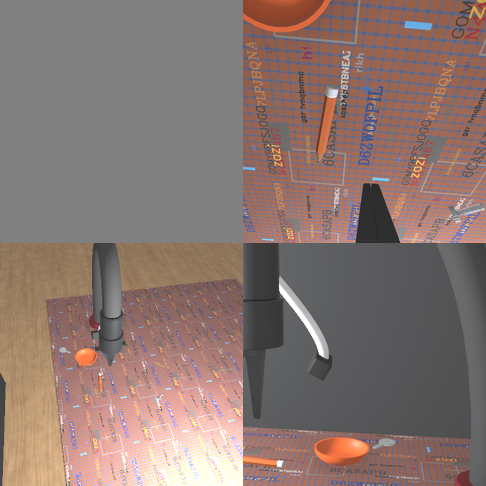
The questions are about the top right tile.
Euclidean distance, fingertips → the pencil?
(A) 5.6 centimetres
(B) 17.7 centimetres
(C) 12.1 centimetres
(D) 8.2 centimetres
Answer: D
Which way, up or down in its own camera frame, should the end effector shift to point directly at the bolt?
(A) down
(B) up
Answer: A
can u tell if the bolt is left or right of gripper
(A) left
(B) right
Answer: B
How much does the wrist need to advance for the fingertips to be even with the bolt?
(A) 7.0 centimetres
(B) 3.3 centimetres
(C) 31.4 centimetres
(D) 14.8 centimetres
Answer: A
